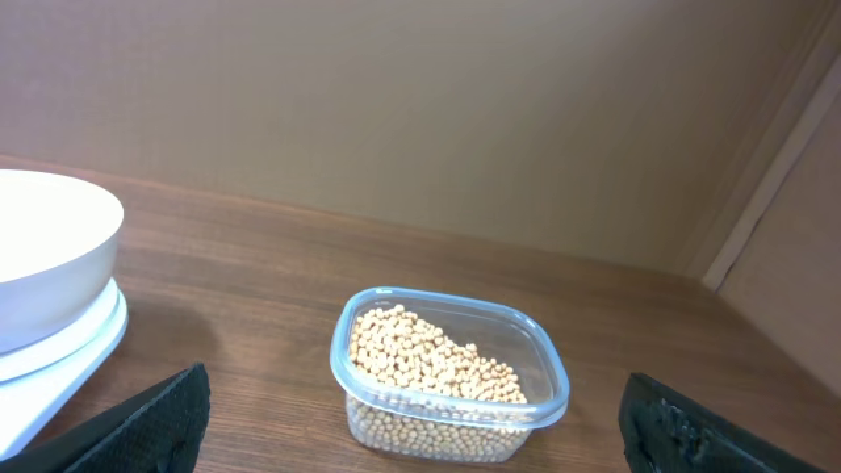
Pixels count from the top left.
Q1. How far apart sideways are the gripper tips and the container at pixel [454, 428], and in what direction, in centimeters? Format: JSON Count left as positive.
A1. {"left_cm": -2.3}

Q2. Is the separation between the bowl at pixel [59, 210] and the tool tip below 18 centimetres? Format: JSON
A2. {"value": false}

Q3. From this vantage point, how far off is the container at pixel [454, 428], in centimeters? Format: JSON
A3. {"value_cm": 26.3}

